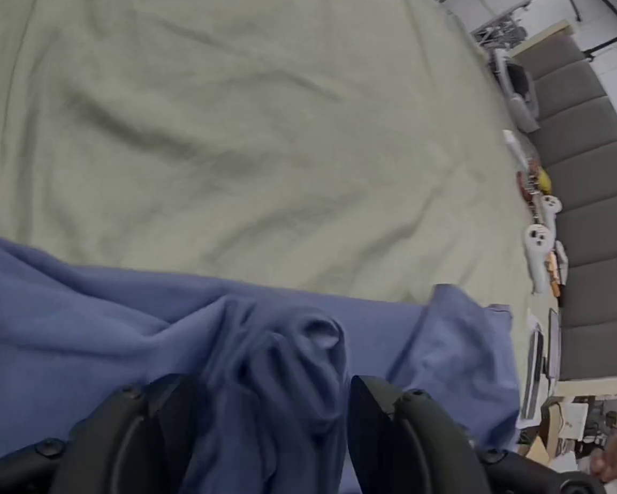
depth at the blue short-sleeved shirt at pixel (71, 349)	98mm
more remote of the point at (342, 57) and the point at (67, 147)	The point at (342, 57)
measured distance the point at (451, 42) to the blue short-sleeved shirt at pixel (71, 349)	847mm
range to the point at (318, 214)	195mm
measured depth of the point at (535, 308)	501mm
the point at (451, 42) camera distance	578mm
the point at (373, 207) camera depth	230mm
